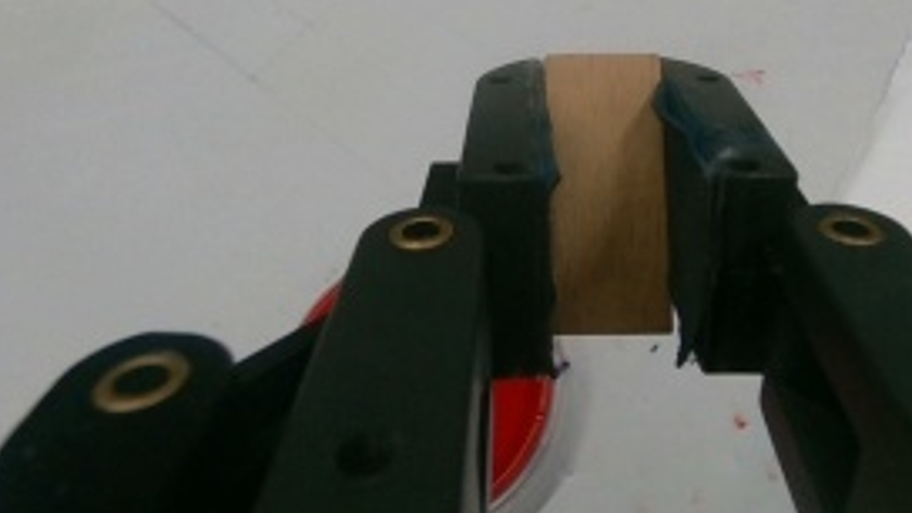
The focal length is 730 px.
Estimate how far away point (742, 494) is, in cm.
19.1
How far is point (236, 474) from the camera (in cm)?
6.2
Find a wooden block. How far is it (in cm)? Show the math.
Pixel: (605, 202)
Edges: (603, 53), (612, 332)
Size in the image = √((612 - 603)² + (332 - 53)²) = 279 px
Actual size ≈ 3.8 cm
Depth = focal length × actual size / size in the image = 730 × 3.8 / 279 = 9.9 cm
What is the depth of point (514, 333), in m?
0.09
